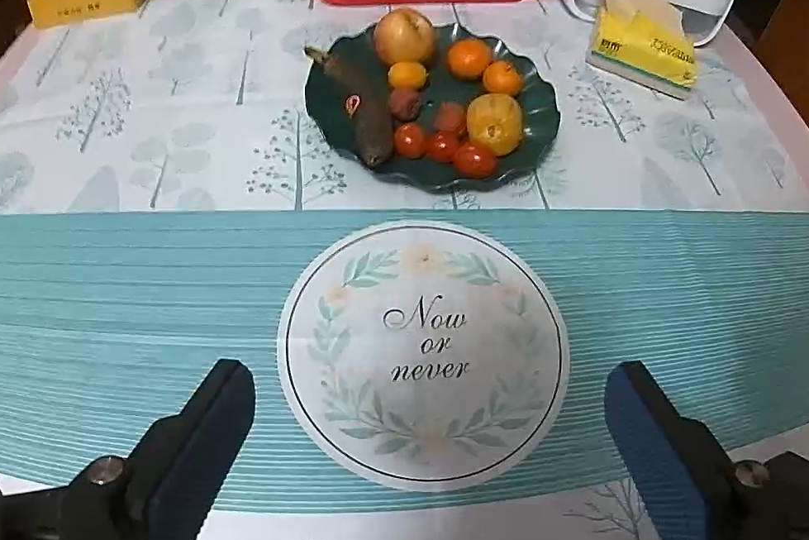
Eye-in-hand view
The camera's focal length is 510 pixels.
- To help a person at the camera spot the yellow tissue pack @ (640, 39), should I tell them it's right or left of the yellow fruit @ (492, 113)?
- right
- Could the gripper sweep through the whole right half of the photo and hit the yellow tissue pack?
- yes
